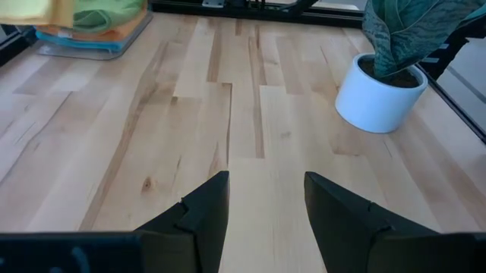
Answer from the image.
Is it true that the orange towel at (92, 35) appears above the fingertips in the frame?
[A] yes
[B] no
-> A
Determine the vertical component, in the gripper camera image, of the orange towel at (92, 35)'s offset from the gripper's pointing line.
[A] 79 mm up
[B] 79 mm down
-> A
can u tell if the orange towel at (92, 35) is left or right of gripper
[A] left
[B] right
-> A
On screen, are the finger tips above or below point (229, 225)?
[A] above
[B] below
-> A
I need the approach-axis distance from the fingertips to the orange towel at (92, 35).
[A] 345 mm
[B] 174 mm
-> A
